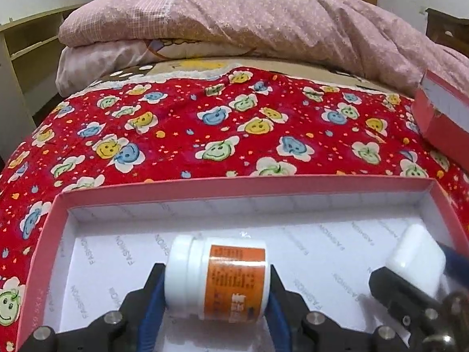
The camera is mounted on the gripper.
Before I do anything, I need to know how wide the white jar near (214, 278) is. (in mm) 42
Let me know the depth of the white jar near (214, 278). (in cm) 9.3
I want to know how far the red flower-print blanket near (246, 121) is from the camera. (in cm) 24.5
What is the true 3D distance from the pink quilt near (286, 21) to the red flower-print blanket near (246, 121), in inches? 15.6
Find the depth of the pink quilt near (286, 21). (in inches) 16.6
